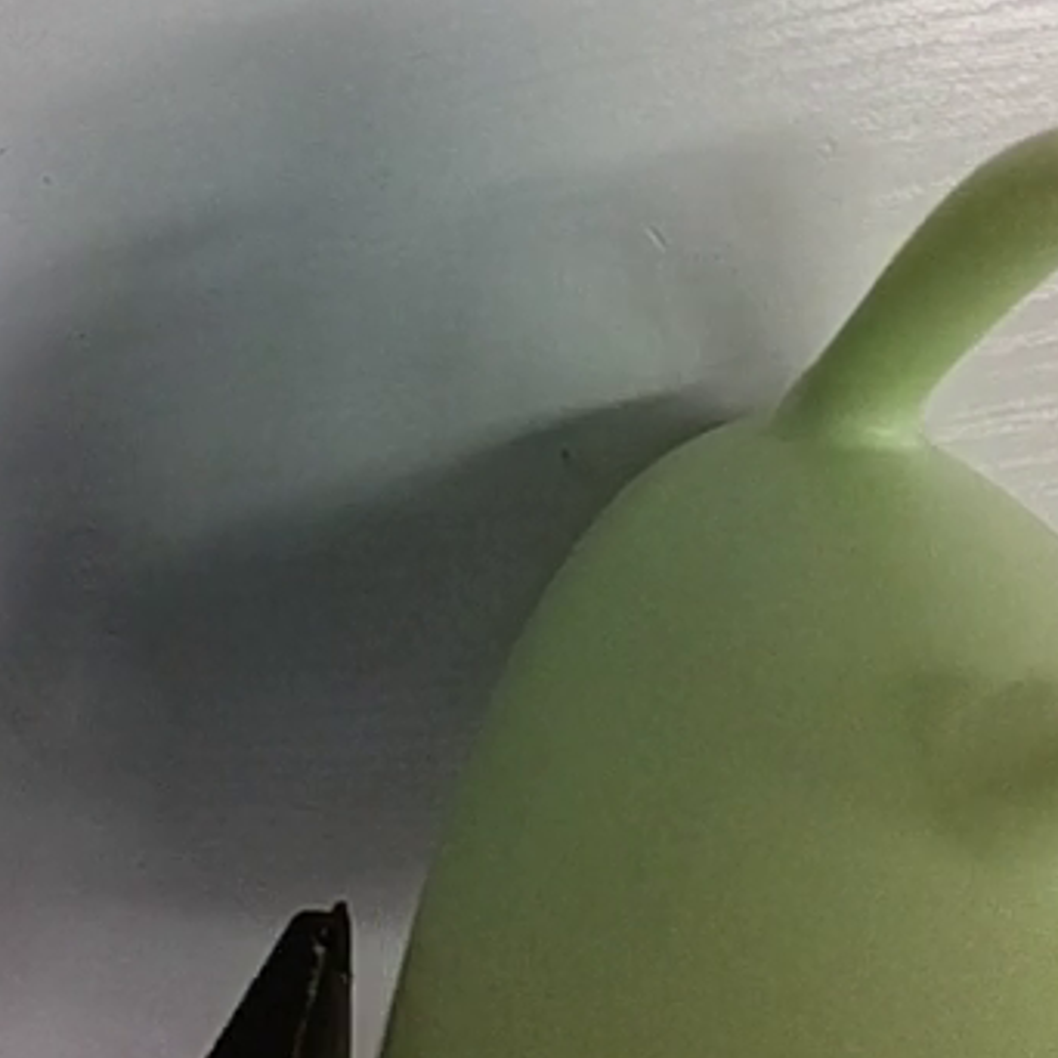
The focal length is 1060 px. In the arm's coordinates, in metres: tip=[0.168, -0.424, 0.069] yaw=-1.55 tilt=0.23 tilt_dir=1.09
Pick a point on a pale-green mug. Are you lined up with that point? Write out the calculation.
Pale-green mug: pixel (861, 852)
Where the gripper would land: (537, 637)
Offset right in the image ≈ 0.029 m
Offset up in the image ≈ 0.041 m (measured parallel to the ground, though from here the point appears below the landing spot)
Image right, in the arm's axes = (cos(yaw), sin(yaw)) = (cos(-1.55), sin(-1.55)) = (0.021, -1.000)
Image up, in the arm's axes = (-sin(yaw), cos(yaw)) = (1.000, 0.021)
Move = offset right × image right + offset up × image up = 0.029 × (0.021, -1.000) + 0.041 × (1.000, 0.021) = (0.042, -0.028) m
Goal = tip + move = (0.168, -0.424) + (0.042, -0.028) = (0.210, -0.452) m
Length of the move = √(0.042² + (-0.028)²) = 0.050 m
Lined up (within 0.02 m)? 0.050 ≥ 0.02, so no
